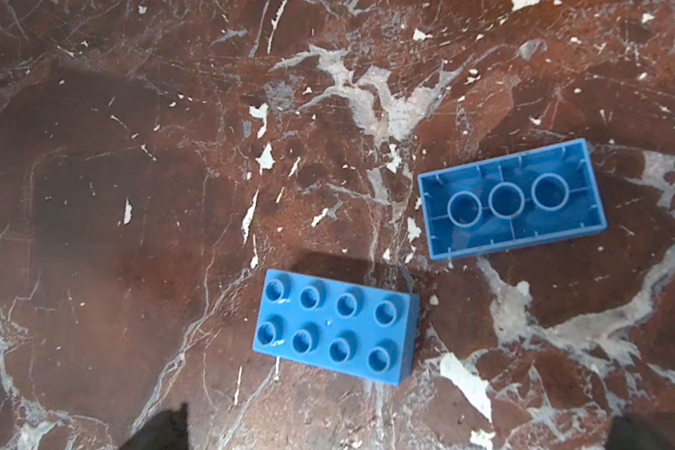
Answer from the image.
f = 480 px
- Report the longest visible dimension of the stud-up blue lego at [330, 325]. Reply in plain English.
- Measured end to end, the stud-up blue lego at [330, 325] is approximately 6.6 cm.
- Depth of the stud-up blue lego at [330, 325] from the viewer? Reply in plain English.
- From the viewpoint of this photo, the stud-up blue lego at [330, 325] is 19.0 cm away.
